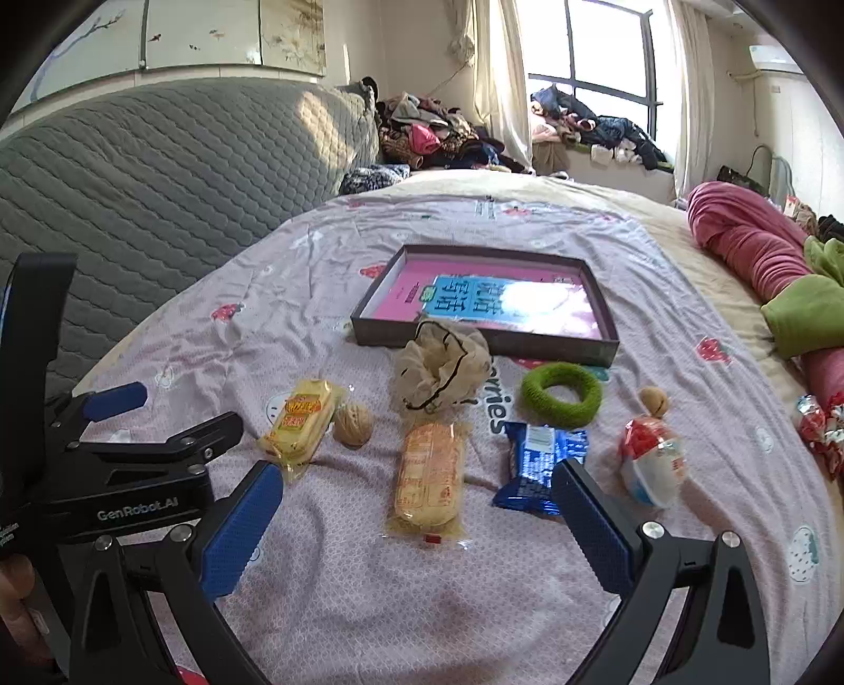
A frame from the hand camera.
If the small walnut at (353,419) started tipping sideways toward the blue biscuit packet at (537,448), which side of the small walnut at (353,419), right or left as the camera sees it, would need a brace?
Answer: right
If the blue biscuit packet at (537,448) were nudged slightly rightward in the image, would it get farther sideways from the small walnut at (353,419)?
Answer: yes
